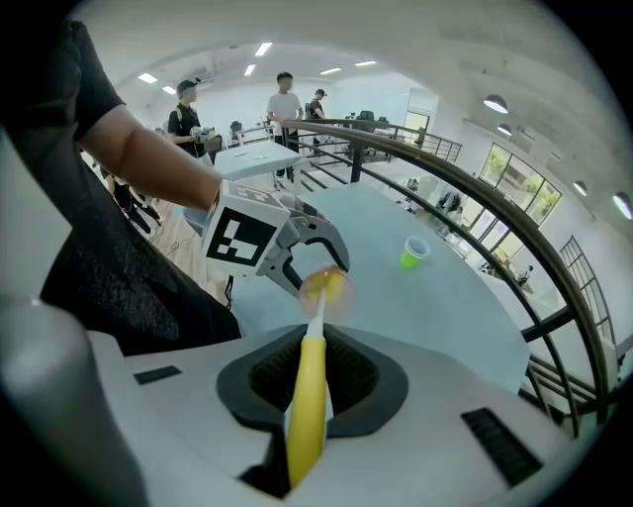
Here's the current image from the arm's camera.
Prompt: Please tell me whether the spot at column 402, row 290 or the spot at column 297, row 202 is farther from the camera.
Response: Of the spot at column 402, row 290 and the spot at column 297, row 202, the camera is farther from the spot at column 402, row 290.

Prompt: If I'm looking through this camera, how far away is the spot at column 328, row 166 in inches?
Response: The photo places the spot at column 328, row 166 at a depth of 104.9in.

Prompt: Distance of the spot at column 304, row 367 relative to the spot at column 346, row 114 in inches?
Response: The spot at column 304, row 367 lies at a distance from the spot at column 346, row 114 of about 242.4in.

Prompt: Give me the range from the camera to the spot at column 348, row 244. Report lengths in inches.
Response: The spot at column 348, row 244 has a depth from the camera of 19.7in.

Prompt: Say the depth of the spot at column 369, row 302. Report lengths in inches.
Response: From the viewpoint of this photo, the spot at column 369, row 302 is 14.7in away.

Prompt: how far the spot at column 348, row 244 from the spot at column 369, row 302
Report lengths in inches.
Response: In the real scene, the spot at column 348, row 244 and the spot at column 369, row 302 are separated by 8.2in, point to point.

